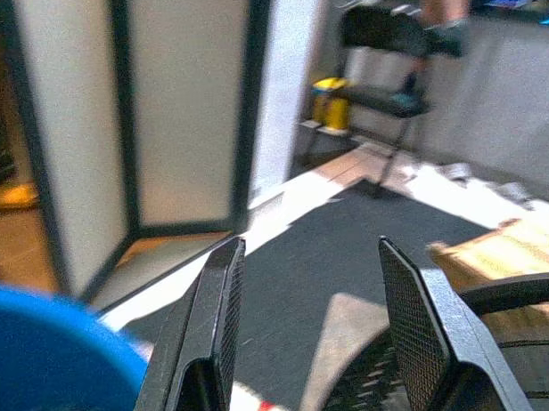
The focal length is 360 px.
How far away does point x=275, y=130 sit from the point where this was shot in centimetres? Estimated at 109.4 cm.
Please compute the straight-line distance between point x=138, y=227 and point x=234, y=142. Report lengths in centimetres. About 36.2 cm apart.
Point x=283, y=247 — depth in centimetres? Its depth is about 111.7 cm.
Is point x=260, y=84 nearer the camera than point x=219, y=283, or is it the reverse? Point x=219, y=283 is nearer.
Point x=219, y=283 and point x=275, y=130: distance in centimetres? I get 104.0 cm.
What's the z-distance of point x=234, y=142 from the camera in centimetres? Estimated at 100.5 cm.
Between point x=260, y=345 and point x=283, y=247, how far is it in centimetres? approx 37.3 cm
